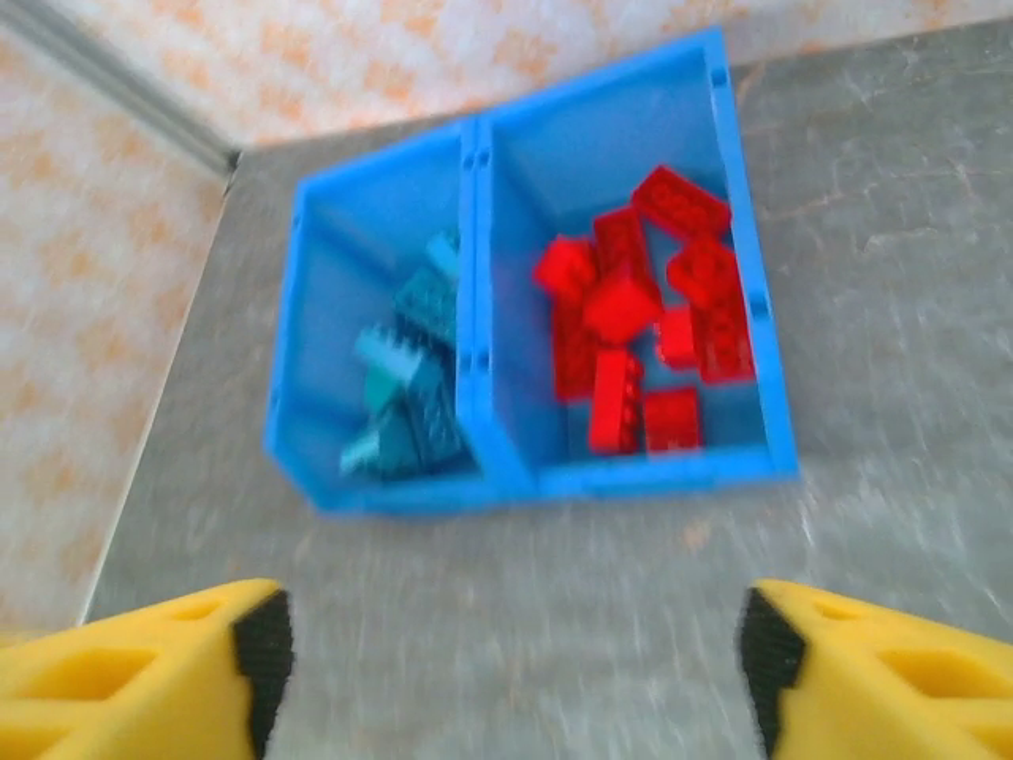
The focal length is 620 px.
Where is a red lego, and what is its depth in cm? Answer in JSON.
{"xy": [670, 201], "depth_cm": 41.7}
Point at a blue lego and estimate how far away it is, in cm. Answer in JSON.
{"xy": [428, 300], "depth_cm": 45.4}
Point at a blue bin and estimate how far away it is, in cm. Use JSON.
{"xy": [564, 154], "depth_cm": 41.5}
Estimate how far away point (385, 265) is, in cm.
52.2
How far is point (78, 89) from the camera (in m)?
0.619
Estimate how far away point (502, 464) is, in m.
0.346
